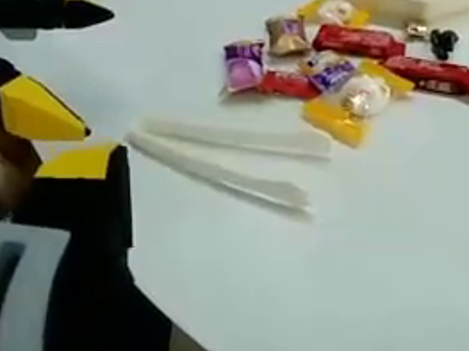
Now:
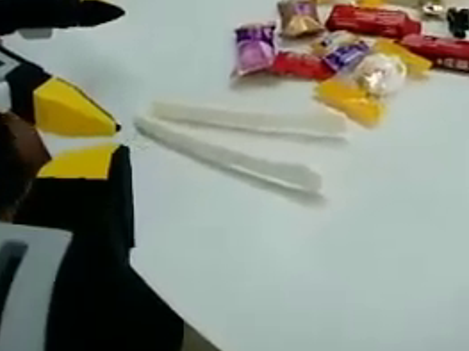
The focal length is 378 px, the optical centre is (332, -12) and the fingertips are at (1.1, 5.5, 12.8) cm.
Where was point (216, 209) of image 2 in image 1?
[207, 222]
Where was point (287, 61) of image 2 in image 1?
[275, 80]
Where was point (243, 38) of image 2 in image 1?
[232, 55]
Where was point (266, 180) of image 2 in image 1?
[254, 196]
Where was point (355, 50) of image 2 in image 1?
[341, 71]
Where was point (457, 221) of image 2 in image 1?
[438, 237]
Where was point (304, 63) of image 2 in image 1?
[291, 82]
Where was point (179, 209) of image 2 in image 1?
[170, 221]
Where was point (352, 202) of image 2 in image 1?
[339, 218]
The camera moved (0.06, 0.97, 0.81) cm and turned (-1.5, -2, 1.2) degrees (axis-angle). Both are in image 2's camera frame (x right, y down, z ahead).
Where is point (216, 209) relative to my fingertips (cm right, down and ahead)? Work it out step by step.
Match in image 1: (207, 222)
Lens distortion: too large to triangulate
Estimated depth ≈ 16.4 cm
Right of the camera ≈ -6.0 cm
Down from the camera ≈ 11.4 cm
From the fingertips = (right, down, depth) − fingertips = (-6.0, 11.4, 16.4) − (1.1, 5.5, 12.8) = (-7.1, 5.9, 3.6) cm
Between the fingers? no
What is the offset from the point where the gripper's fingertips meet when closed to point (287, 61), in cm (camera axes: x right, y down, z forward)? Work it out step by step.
Match in image 1: (275, 80)
Lens distortion: small
Without the rotation = (275, 80) rotated by (1.5, 2, -1.2) degrees = (291, 70)
Parallax in y = 70 − 61 = 9 px, too small to triangulate
Estimated depth ≈ 27.6 cm
Right of the camera ≈ -3.3 cm
Down from the camera ≈ 5.5 cm
From the fingertips = (right, down, depth) − fingertips = (-3.3, 5.5, 27.6) − (1.1, 5.5, 12.8) = (-4.4, 0.0, 14.8) cm
Between the fingers? no
